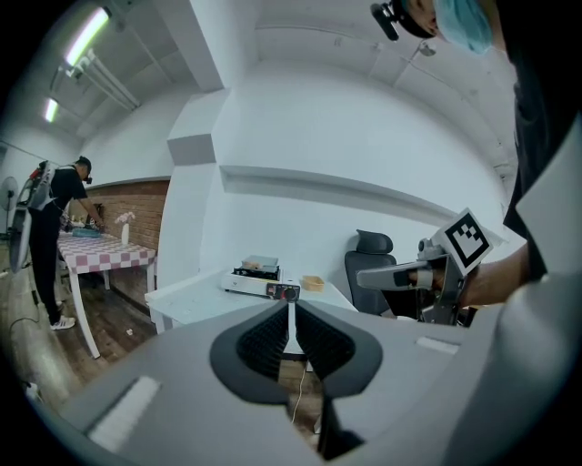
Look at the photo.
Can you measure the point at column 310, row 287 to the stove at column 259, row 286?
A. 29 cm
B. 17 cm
A. 29 cm

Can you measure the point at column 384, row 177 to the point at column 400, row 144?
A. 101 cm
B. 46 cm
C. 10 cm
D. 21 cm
B. 46 cm

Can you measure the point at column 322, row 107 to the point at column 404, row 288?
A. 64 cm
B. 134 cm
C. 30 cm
B. 134 cm

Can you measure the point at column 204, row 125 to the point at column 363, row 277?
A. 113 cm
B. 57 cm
A. 113 cm

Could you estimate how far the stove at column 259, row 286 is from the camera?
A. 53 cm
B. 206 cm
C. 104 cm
A. 53 cm

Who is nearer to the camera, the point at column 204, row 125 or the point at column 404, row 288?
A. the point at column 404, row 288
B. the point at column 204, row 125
A. the point at column 404, row 288

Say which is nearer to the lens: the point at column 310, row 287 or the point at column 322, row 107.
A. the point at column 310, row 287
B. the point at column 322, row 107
A. the point at column 310, row 287

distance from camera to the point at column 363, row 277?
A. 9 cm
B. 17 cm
B. 17 cm

